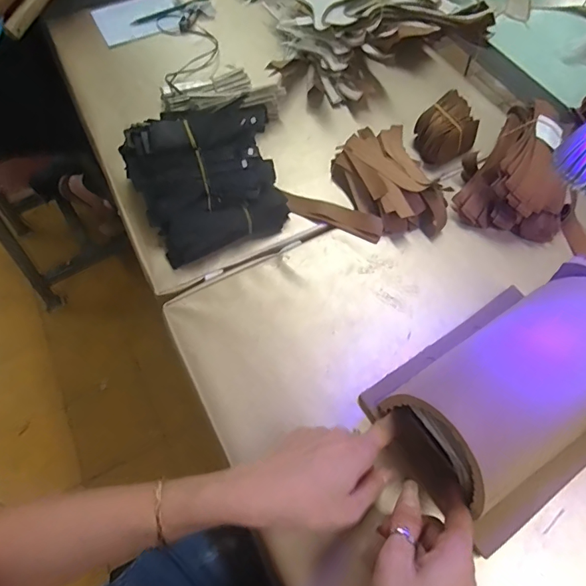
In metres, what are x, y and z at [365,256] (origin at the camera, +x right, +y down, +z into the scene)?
(0.081, -0.041, 0.493)

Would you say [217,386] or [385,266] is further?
[385,266]

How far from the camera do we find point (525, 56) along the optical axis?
651 millimetres

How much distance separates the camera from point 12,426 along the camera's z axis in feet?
3.522

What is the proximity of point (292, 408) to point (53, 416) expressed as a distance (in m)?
0.921

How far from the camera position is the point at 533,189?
0.466 metres

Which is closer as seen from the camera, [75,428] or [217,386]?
[217,386]

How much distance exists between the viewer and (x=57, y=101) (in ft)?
3.010

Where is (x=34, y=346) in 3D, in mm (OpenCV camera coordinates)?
(-670, 139, 1140)

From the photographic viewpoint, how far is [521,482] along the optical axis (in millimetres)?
368

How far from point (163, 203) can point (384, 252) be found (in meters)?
0.252

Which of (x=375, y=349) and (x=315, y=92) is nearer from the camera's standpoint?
(x=375, y=349)

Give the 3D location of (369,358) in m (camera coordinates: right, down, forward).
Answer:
(0.077, 0.065, 0.438)

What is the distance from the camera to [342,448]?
0.339m

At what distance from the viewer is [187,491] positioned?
0.312m

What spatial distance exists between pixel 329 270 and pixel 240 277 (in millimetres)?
99

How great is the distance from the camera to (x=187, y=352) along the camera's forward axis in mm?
443

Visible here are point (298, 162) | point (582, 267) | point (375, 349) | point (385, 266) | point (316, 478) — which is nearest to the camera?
point (316, 478)

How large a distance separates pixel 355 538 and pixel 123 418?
2.868 feet

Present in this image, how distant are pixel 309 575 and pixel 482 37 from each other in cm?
68.2

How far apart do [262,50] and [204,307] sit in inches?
16.74

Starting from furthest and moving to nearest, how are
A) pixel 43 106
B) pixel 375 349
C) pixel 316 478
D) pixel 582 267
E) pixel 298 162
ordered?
pixel 43 106 > pixel 298 162 > pixel 375 349 > pixel 582 267 > pixel 316 478

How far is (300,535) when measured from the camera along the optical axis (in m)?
0.363
